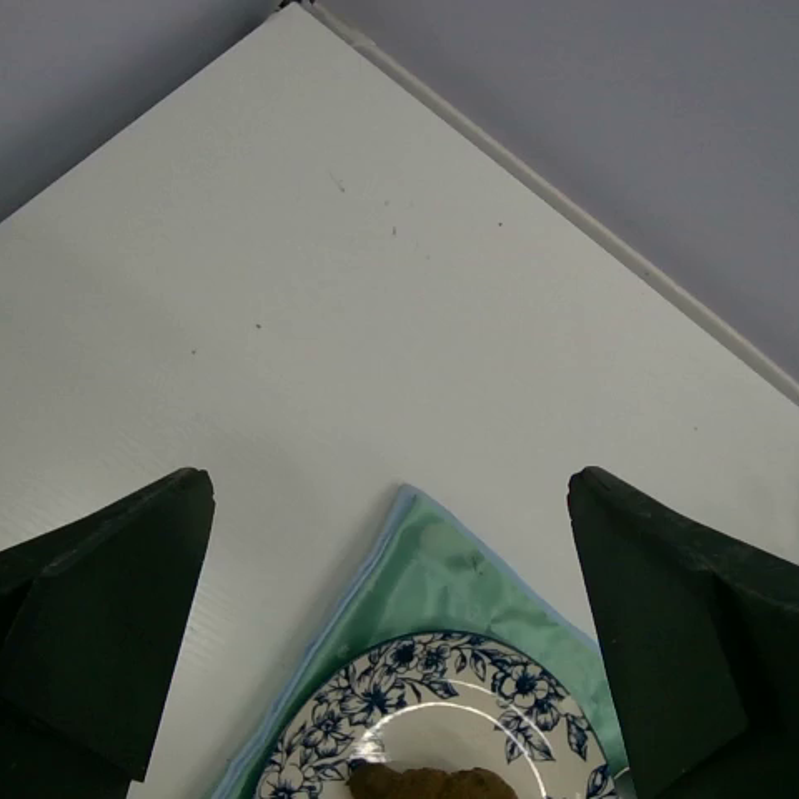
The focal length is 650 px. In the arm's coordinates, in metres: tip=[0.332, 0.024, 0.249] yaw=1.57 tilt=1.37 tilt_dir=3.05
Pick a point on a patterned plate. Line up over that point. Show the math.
Patterned plate: at (438, 699)
Going straight down, the gripper lands at: (224, 620)
Error right in the image: about 0.120 m
Error up in the image: about -0.038 m
Image right, in the arm's axes = (cos(yaw), sin(yaw)) = (cos(1.57), sin(1.57)) = (0.001, 1.000)
Image up, in the arm's axes = (-sin(yaw), cos(yaw)) = (-1.000, 0.001)
Move = error right * image right + error up * image up = 0.120 * (0.001, 1.000) + (-0.038) * (-1.000, 0.001) = (0.038, 0.120) m
Target = tip + move = (0.332, 0.024) + (0.038, 0.120) = (0.370, 0.144) m
Length of the move = sqrt(0.038^2 + 0.120^2) = 0.126 m
Already lined up (within 0.02 m)? 0.126 >= 0.02, so no
